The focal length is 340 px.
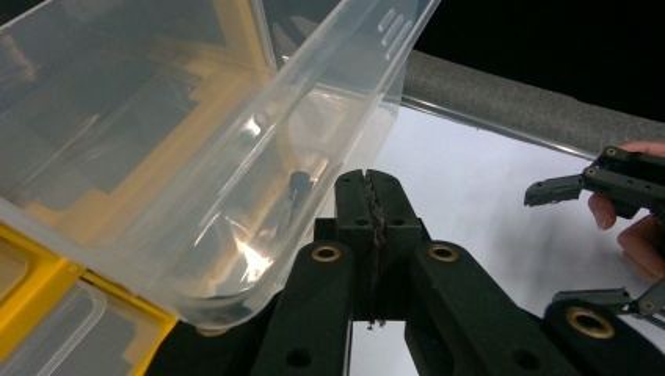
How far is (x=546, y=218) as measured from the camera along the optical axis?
1.171 ft

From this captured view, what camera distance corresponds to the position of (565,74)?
1108 mm

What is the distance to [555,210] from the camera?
0.362m

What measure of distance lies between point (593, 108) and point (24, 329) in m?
1.486

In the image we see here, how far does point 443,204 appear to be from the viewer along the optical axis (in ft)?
1.226

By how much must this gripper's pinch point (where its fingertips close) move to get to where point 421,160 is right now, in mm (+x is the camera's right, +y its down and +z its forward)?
(96, -41, 295)

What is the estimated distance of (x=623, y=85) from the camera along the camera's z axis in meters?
1.047

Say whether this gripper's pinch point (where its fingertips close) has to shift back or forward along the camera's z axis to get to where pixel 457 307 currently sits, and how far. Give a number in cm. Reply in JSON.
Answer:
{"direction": "back", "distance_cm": 5.5}

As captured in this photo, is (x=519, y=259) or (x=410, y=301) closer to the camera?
(x=410, y=301)

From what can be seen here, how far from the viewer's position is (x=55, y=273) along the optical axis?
12.5cm

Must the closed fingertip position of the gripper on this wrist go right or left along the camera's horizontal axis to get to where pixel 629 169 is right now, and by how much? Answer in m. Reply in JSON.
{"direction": "right", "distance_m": 0.212}

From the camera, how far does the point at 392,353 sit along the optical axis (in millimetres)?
296

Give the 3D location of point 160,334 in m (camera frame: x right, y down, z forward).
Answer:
(-0.102, 0.087, 0.201)

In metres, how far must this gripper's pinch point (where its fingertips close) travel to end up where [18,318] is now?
0.125

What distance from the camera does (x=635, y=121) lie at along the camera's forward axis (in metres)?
1.117

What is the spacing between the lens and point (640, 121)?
1.117 meters

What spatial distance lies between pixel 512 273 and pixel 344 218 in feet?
1.000

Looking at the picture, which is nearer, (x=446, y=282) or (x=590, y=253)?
(x=446, y=282)

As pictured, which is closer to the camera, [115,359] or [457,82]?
[115,359]

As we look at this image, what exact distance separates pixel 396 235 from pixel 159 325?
0.585 feet

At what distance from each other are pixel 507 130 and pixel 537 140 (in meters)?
0.102

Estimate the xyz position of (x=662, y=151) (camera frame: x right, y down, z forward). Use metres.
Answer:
(0.256, -0.029, 0.263)

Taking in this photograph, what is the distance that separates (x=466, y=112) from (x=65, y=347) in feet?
4.387

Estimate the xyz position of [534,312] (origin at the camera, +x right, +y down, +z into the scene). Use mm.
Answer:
(183, 113, 306)

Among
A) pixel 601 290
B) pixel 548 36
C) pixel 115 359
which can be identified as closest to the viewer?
pixel 115 359

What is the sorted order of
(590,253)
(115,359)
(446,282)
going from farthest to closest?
(590,253), (115,359), (446,282)

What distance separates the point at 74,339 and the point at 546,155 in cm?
45.4
